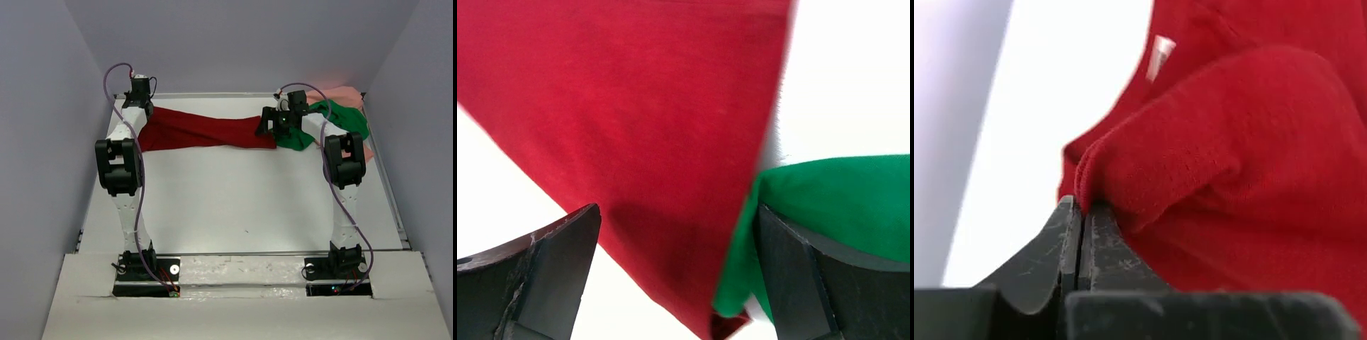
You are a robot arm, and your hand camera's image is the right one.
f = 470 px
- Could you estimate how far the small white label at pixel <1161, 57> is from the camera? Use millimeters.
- 228 millimeters
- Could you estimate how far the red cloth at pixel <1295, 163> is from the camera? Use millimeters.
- 173 millimeters
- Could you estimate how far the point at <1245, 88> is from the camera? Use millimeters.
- 167 millimeters
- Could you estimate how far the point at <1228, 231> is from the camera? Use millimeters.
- 183 millimeters
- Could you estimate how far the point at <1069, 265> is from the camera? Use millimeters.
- 91 millimeters
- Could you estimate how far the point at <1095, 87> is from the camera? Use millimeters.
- 259 millimeters
